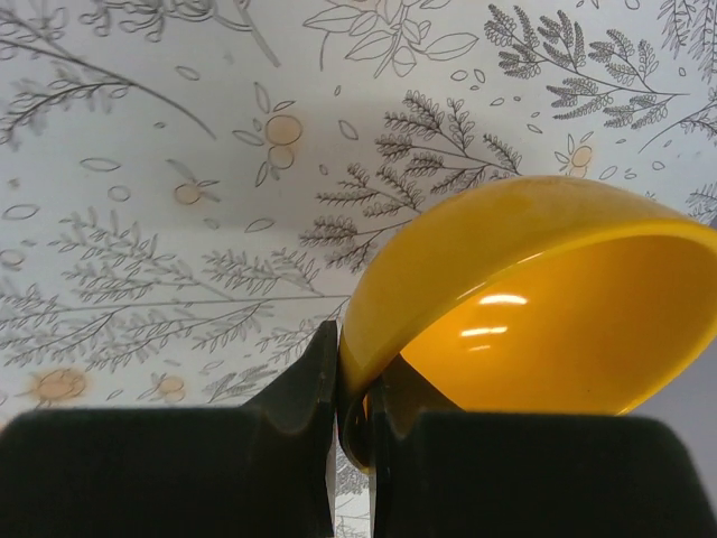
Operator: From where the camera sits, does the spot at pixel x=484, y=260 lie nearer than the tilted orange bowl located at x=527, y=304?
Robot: Yes.
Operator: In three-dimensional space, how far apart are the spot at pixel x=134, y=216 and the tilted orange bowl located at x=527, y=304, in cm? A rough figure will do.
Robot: 15 cm.
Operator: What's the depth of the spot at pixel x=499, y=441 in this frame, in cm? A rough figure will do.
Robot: 3 cm.
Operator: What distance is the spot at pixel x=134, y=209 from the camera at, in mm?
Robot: 158 mm.
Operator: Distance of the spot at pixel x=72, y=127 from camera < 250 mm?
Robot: Yes.
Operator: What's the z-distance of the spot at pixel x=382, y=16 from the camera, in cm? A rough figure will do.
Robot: 15 cm.
